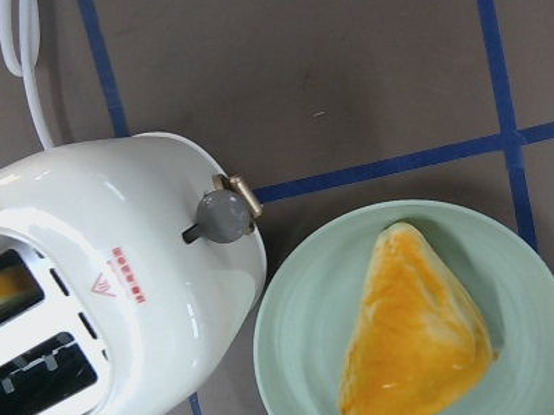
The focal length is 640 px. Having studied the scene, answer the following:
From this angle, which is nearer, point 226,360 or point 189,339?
point 189,339

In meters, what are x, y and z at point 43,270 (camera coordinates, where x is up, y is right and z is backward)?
(-0.027, -0.098, -0.272)

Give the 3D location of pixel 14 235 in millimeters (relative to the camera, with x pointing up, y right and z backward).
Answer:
(-12, -107, -266)

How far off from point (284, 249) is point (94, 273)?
0.175 m

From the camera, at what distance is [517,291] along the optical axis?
39.8 cm

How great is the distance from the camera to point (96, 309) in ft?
0.882

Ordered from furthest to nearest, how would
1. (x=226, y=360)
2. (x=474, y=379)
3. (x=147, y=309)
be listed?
(x=226, y=360) > (x=474, y=379) > (x=147, y=309)

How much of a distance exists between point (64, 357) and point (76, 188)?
3.80 inches

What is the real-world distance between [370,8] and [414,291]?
0.566 feet

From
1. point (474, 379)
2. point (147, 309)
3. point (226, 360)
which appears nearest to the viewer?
point (147, 309)

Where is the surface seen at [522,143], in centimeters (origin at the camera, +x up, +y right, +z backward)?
(4.0, 15.2, -39.6)

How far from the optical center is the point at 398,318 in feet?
1.219

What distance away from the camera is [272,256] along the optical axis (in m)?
0.423

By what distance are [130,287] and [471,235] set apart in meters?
0.223

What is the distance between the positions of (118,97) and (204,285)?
7.51 inches

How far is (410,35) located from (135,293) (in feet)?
0.778

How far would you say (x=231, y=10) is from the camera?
0.406 meters

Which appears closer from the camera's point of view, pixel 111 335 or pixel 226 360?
pixel 111 335

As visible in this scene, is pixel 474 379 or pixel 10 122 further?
pixel 10 122

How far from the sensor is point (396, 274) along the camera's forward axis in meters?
0.375

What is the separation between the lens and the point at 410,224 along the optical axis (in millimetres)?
393

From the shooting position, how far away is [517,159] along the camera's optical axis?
0.398m

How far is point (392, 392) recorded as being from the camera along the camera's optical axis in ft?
1.242
